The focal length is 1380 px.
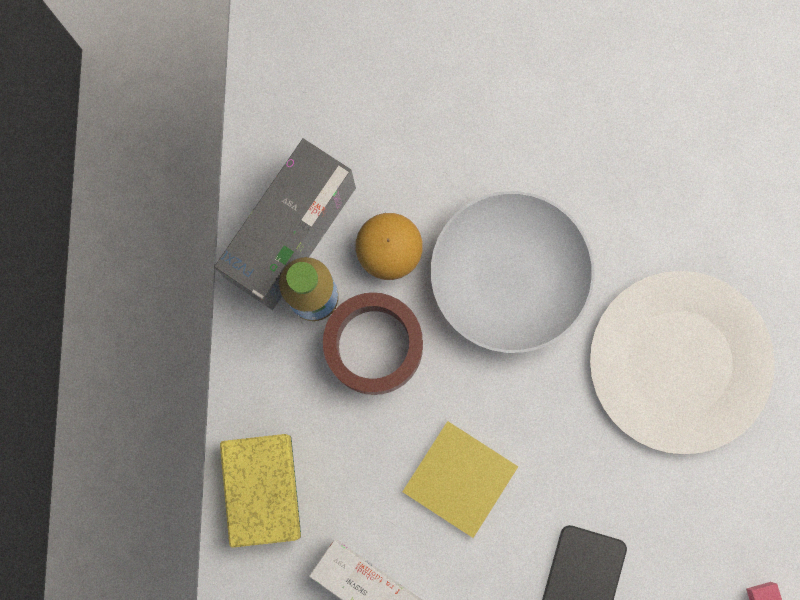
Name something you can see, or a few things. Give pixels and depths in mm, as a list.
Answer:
- plate (682, 362): 1471 mm
- tile (460, 479): 1454 mm

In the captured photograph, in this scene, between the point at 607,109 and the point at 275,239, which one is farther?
the point at 607,109

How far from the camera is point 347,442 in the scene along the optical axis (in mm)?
1470

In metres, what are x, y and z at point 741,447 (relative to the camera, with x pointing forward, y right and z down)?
(1.462, 0.361, 0.156)

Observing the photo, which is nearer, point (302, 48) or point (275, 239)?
point (275, 239)

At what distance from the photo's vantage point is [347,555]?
141.7 centimetres

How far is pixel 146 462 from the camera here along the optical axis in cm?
217.1

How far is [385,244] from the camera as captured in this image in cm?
143.0

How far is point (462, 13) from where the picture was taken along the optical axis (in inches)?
60.17

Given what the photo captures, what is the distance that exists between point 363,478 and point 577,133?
0.44m

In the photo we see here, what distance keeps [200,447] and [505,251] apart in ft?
2.80

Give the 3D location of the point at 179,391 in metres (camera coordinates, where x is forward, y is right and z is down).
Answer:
(2.184, -0.349, 0.145)

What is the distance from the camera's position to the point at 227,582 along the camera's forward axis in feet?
4.77

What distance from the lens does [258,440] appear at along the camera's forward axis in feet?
4.71

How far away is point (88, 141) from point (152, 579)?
0.71 m

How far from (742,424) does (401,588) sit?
396 mm

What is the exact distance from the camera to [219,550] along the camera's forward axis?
145.8cm
